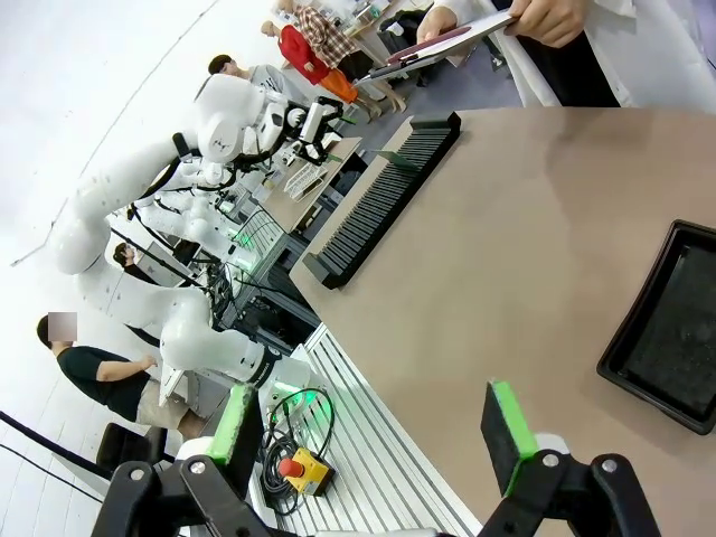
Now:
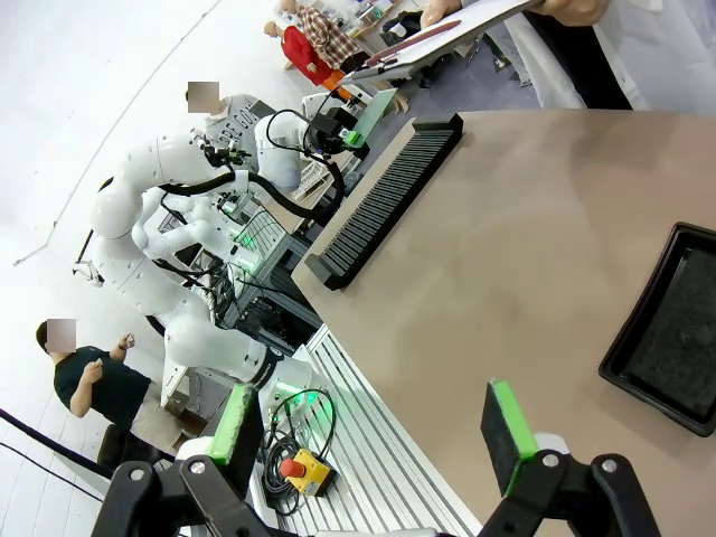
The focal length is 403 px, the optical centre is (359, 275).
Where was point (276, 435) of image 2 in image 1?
[275, 435]
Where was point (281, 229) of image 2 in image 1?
[279, 229]
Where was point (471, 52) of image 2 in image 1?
[467, 51]
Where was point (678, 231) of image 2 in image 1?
[676, 228]
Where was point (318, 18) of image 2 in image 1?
[315, 17]
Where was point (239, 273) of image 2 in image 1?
[237, 273]
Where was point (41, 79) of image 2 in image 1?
[39, 80]
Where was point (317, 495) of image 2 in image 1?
[315, 494]
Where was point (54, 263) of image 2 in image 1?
[52, 263]
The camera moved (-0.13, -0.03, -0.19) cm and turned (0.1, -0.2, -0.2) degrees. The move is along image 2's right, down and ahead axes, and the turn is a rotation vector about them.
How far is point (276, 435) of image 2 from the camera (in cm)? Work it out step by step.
In image 1: (275, 435)
Lens distortion: too large to triangulate
Depth by eye ≈ 96.9 cm
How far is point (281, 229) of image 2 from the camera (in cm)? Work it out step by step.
In image 1: (279, 229)
Lens distortion: small
With the camera's turn undone = (279, 229) rotated by (-0.1, 0.2, 0.2) degrees = (281, 229)
Disparity in x = 281 - 281 = 0 px, too small to triangulate
Depth by eye ≈ 207.2 cm
